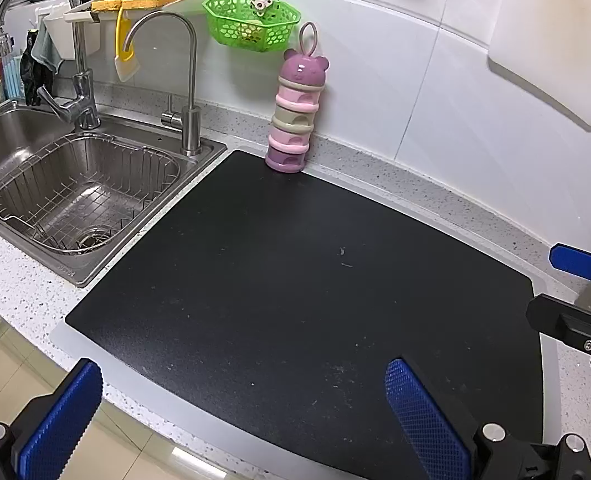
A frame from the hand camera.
> depth from camera for the spot at (188, 450)
Approx. 27.0 centimetres.
> From where the camera sits, does the spot at (339, 324) lie nearer than the spot at (222, 419)?
No.
> Range to the spot at (241, 224)?
Approx. 49.6 centimetres.
> Is it the case that the spot at (395, 285) is closer to the camera than the spot at (198, 57)?
Yes.
> The spot at (51, 161) from the spot at (339, 324), distance?
Approx. 64.7 centimetres.
> Where along the depth axis is the spot at (51, 161), counting from the camera?
Approx. 57.2 centimetres.
